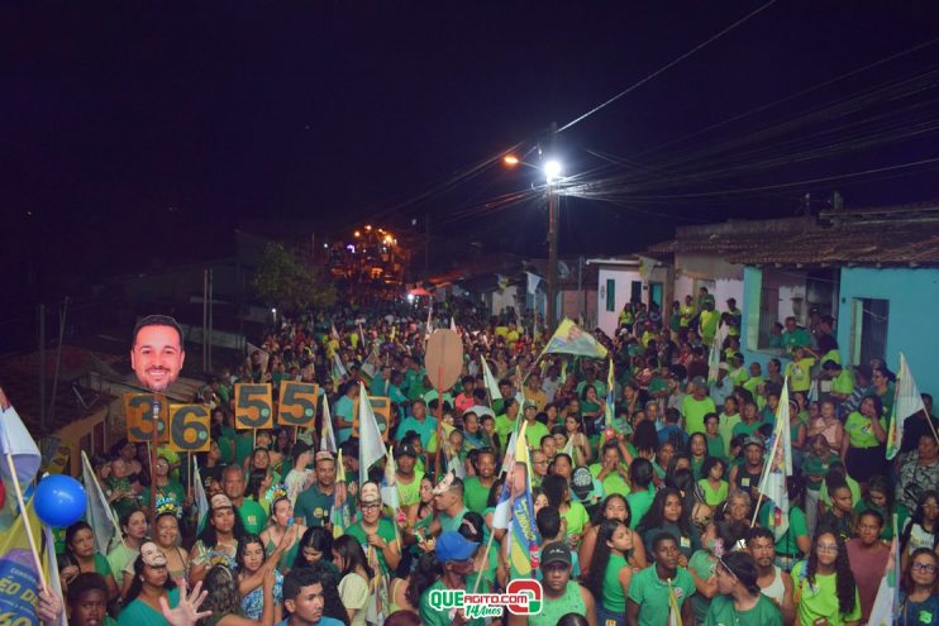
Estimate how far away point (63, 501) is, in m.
4.56
